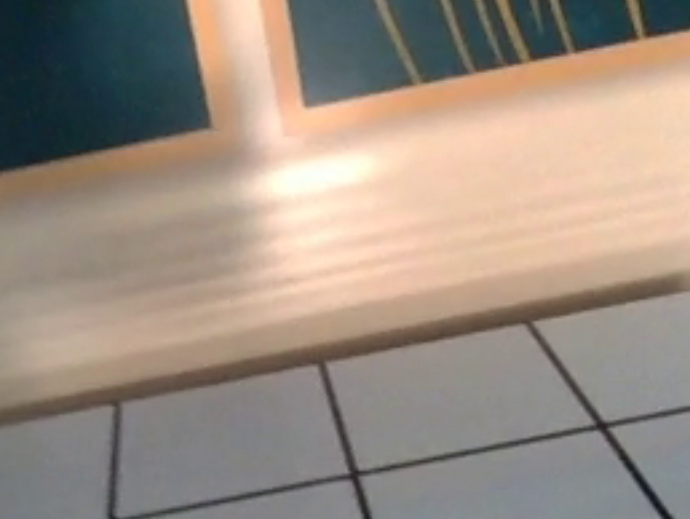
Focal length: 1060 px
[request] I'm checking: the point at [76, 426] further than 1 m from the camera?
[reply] No.
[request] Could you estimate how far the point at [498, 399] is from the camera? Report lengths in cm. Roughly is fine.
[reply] 46 cm.
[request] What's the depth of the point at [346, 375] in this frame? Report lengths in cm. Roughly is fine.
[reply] 49 cm.
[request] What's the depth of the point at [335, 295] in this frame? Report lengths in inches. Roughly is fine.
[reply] 21 in.
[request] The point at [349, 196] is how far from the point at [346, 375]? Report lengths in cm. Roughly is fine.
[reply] 9 cm.
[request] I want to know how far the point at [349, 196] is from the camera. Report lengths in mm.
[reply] 519 mm.
